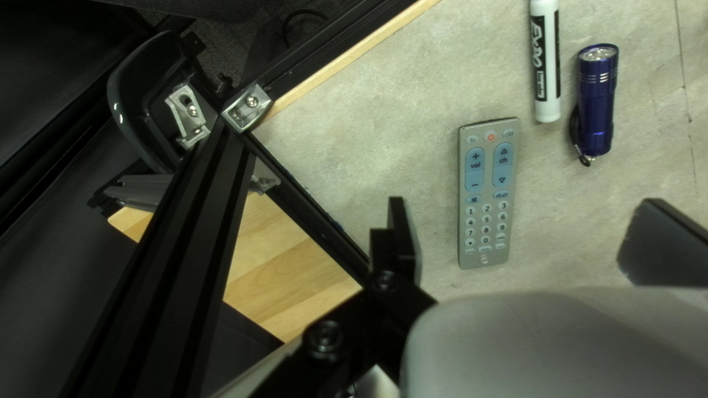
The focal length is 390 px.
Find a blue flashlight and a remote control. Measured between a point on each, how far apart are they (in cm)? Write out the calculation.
Blue flashlight: at (591, 119), depth ≈ 30.6 cm
Remote control: at (488, 137), depth ≈ 30.8 cm
Gap in the image plane ≈ 8.1 cm
Depth gap = 30.8 − 30.6 = 0.2 cm
Total distance = √(gap in the image plane² + depth gap²) = √(8.1² + 0.2²) = 8.1 cm
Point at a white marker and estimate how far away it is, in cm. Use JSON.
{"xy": [539, 16], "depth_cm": 26.3}
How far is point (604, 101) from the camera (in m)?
0.294
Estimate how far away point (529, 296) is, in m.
0.081
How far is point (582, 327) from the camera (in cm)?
7.3
